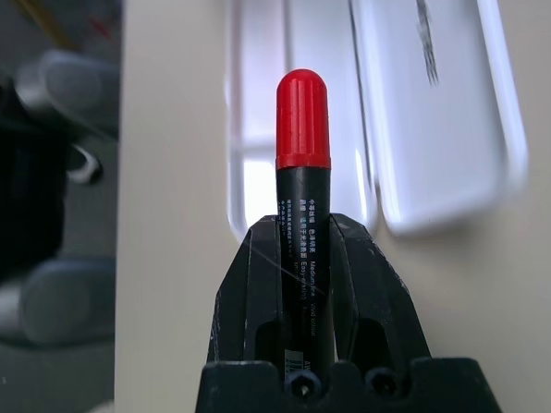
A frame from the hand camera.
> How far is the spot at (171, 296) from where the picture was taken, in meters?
~0.217 m
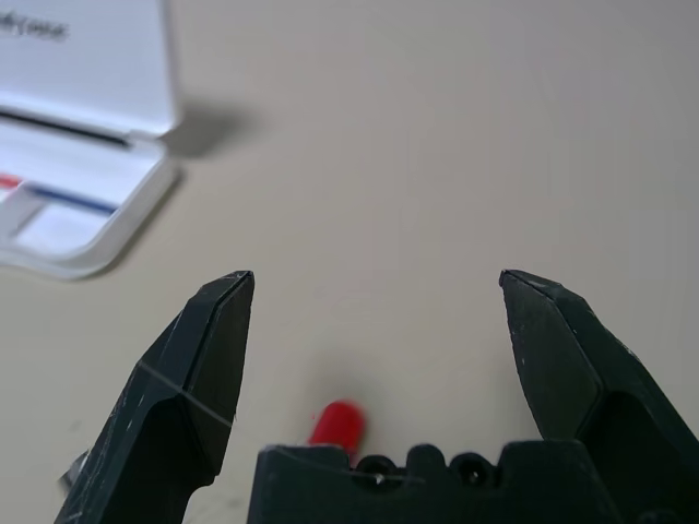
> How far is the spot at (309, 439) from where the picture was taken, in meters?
~0.159 m
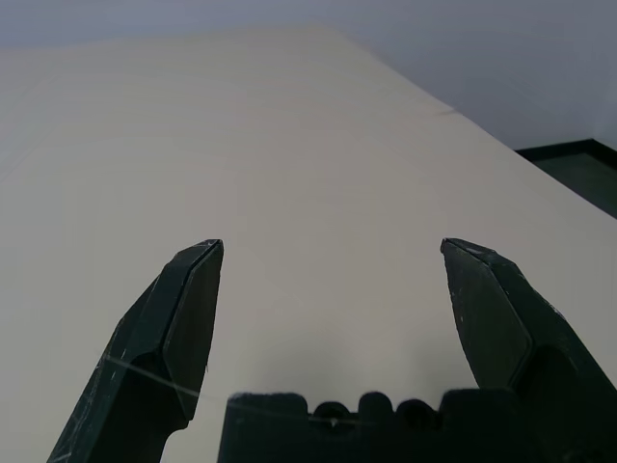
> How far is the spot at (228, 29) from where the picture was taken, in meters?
~0.746 m
